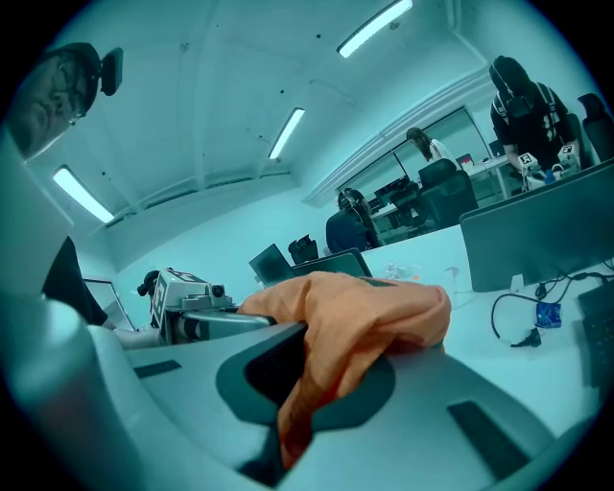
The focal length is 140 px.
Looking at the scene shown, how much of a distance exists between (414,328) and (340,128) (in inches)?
143.02

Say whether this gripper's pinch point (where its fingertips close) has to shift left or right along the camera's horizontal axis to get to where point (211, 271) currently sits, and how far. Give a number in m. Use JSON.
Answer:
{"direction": "left", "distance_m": 1.785}

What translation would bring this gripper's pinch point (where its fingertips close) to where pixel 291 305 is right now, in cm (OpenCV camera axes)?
(-0.8, -0.4, 1.1)

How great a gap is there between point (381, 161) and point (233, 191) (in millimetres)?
3488

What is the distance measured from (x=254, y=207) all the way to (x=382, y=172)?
3.065m

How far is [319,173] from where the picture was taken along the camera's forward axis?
3.410 meters

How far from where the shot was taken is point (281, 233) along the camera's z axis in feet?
10.710

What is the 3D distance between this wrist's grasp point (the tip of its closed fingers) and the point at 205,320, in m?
0.102

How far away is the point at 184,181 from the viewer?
2205mm

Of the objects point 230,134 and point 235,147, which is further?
point 235,147

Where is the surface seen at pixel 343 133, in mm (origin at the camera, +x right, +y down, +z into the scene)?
(752, -2416, 2557)

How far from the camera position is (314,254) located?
2.452m

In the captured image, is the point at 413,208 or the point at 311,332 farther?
the point at 413,208

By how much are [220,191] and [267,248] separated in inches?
122.23

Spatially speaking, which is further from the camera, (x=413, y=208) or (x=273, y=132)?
(x=273, y=132)

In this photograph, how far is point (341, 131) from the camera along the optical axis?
2.572 meters

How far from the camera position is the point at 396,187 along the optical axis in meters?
2.045

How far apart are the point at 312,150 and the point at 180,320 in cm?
401.8

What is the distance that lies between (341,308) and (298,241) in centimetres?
215.8

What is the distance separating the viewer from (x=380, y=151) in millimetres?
2558

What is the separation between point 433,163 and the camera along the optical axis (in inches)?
36.16

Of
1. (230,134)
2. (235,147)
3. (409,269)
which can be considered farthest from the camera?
(235,147)

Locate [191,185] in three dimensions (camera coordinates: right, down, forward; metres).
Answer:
(-2.614, -1.387, 2.565)

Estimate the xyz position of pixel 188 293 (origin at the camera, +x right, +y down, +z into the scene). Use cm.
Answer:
(-16.4, 6.4, 16.0)

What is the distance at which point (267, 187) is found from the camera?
11.538ft

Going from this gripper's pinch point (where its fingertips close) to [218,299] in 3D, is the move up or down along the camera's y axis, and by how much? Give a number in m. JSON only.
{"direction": "down", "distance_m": 0.022}

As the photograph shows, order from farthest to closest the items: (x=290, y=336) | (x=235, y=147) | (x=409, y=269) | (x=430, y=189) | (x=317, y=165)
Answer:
(x=317, y=165), (x=235, y=147), (x=430, y=189), (x=409, y=269), (x=290, y=336)
